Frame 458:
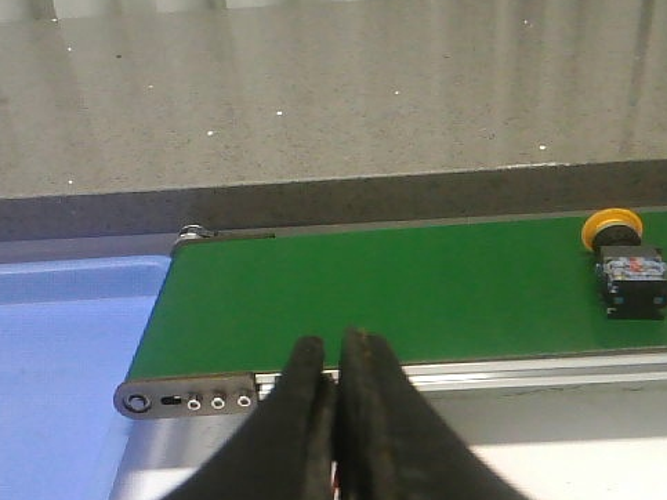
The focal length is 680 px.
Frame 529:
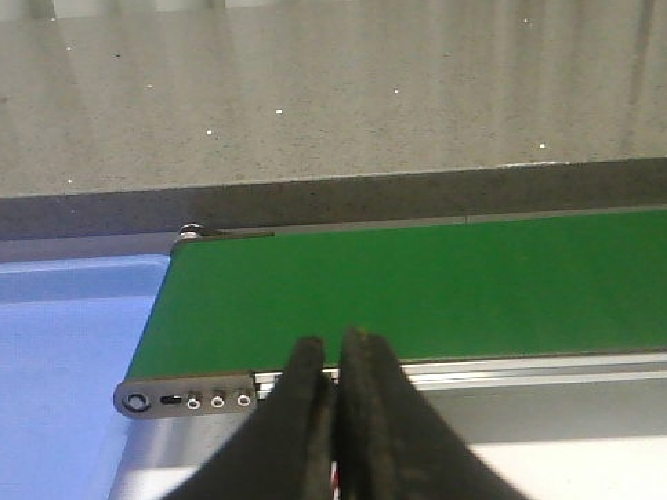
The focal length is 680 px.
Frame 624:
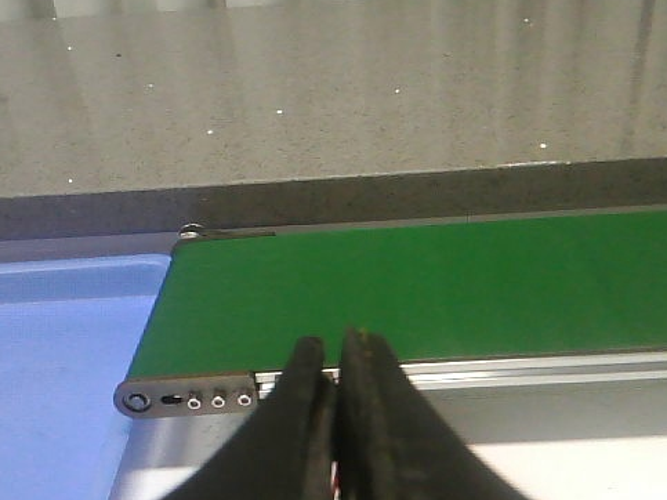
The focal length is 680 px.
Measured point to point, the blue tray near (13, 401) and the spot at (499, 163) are 40 cm apart.
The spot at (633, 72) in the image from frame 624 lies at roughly 69 cm from the camera.
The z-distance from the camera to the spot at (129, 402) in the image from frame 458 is 40 cm.
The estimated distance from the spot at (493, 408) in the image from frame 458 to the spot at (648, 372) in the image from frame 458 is 10 cm.
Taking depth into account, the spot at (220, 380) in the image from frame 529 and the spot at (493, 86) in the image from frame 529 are 45 cm apart.
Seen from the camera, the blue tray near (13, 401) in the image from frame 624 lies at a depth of 49 cm.
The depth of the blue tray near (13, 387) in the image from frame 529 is 50 cm.
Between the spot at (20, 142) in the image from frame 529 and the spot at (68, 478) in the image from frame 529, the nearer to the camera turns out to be the spot at (68, 478) in the image from frame 529.
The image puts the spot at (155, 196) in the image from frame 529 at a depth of 55 cm.
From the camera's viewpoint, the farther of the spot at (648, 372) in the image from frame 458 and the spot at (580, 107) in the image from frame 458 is the spot at (580, 107) in the image from frame 458.
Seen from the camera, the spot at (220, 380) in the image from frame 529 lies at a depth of 39 cm.
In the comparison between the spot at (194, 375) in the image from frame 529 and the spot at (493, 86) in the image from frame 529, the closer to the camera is the spot at (194, 375) in the image from frame 529.
